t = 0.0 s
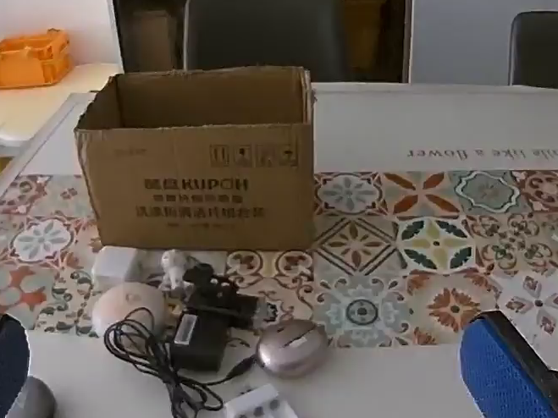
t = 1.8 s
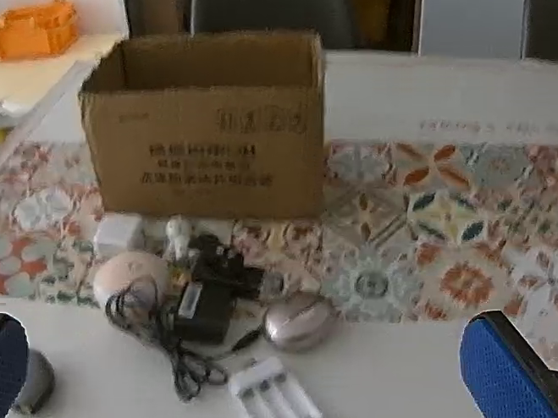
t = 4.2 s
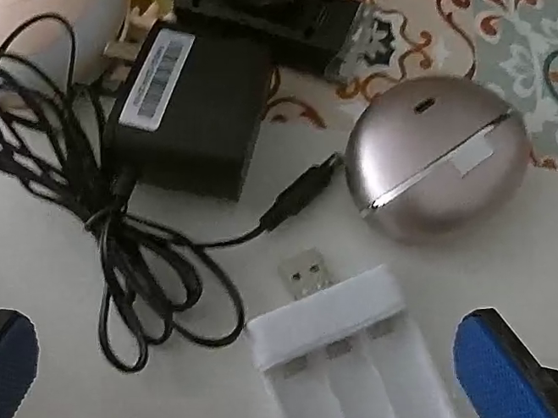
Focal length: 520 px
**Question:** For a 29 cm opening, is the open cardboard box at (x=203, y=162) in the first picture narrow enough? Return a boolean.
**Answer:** True

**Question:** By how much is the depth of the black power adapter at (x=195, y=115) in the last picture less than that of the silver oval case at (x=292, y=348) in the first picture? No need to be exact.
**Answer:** 26 cm

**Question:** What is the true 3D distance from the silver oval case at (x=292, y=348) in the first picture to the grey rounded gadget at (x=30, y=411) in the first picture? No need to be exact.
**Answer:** ~22 cm

